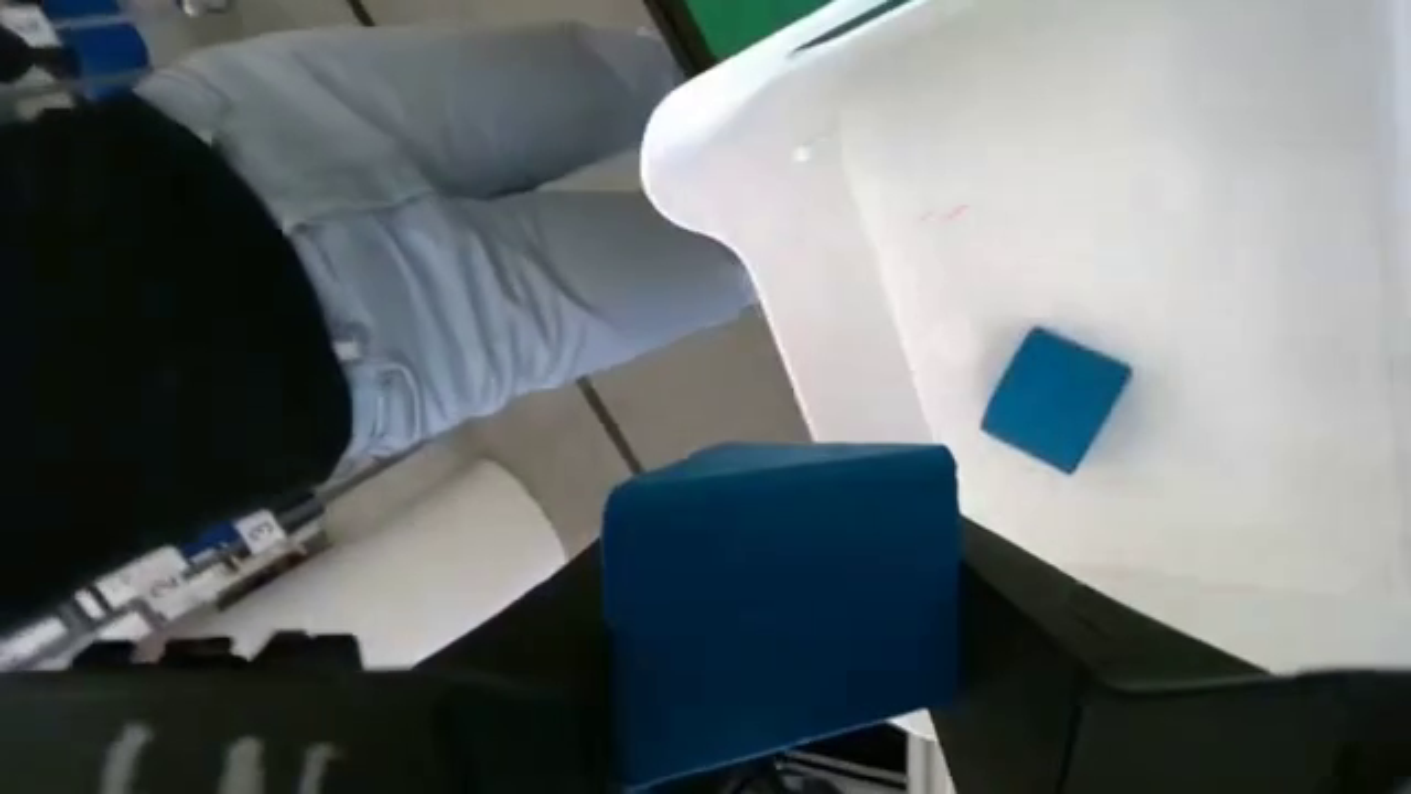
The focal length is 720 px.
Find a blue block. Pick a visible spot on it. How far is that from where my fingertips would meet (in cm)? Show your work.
Where the fingertips would meet: at (778, 522), depth ≈ 10.9 cm
Blue block: at (1061, 384), depth ≈ 20.9 cm
Ahead = object depth − fingertip depth = 20.9 − 10.9 = 10.0 cm
Right of the fingertips ≈ 9.3 cm
Down from the fingertips ≈ -2.3 cm
Total distance = √(ahead² + right² + down²) = √(10.0² + 9.3² + (-2.3)²) = 13.8 cm
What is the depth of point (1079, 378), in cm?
20.6
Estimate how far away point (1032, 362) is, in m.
0.213
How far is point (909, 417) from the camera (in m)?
0.243
